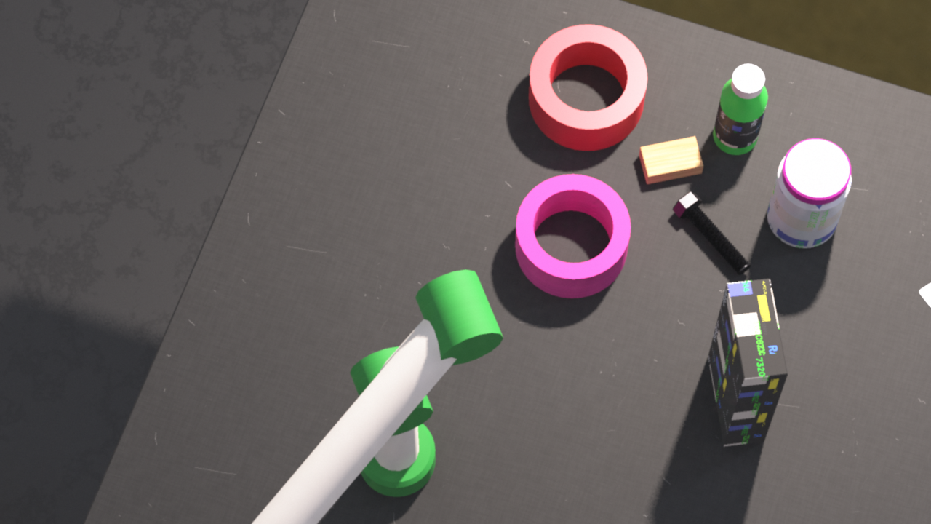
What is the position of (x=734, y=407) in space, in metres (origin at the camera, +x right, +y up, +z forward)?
(0.240, -0.129, 2.178)

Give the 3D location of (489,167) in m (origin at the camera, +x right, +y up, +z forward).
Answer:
(0.023, 0.092, 2.386)

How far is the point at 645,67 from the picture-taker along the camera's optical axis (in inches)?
93.51

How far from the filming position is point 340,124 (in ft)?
7.888

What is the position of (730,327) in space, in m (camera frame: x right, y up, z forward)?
(0.233, -0.057, 2.149)

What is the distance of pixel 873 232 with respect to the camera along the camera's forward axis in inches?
92.89

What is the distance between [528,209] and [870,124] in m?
0.361

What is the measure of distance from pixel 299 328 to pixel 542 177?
0.281m

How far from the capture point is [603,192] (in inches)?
91.46

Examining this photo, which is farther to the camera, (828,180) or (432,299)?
(828,180)

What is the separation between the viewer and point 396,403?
1984 mm

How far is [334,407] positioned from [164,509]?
18.4 cm

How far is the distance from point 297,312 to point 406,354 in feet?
1.181

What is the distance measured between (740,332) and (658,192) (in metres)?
0.287

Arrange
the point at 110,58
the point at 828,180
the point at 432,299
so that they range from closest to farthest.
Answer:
the point at 432,299
the point at 828,180
the point at 110,58

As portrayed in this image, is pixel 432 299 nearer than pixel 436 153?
Yes

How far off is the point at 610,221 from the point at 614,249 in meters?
0.038

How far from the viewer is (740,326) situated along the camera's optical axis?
2127mm

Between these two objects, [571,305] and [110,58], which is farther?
[110,58]

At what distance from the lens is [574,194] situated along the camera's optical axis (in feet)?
7.658

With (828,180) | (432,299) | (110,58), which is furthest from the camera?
(110,58)

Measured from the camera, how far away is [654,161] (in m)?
2.368

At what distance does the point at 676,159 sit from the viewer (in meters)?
2.369
